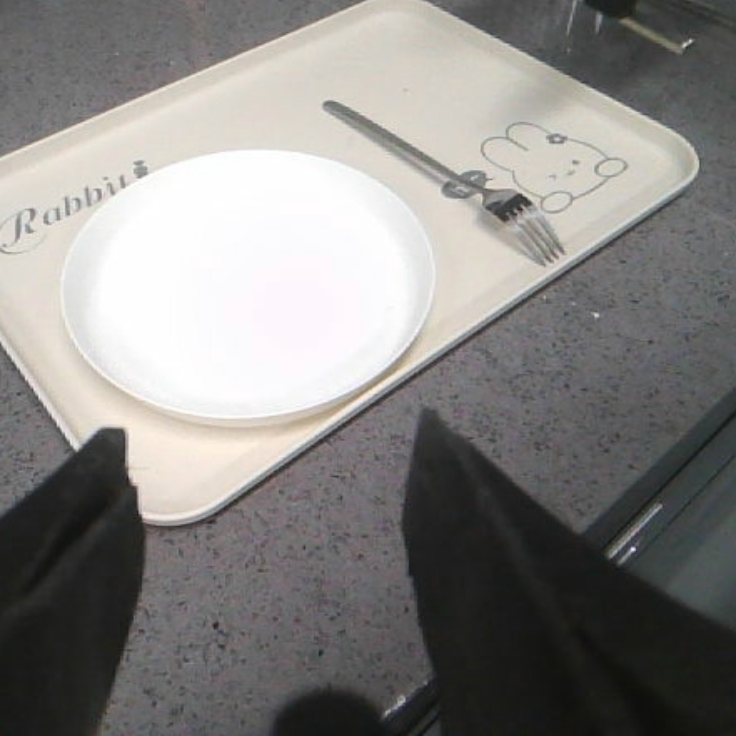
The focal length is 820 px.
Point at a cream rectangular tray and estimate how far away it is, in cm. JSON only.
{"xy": [481, 105], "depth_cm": 51.3}
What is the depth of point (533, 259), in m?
0.42
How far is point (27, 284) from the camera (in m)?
0.43
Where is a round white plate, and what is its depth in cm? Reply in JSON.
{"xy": [251, 284], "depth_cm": 41.4}
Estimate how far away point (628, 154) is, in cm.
47.3
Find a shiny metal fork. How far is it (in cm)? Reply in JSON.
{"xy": [503, 202], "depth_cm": 43.1}
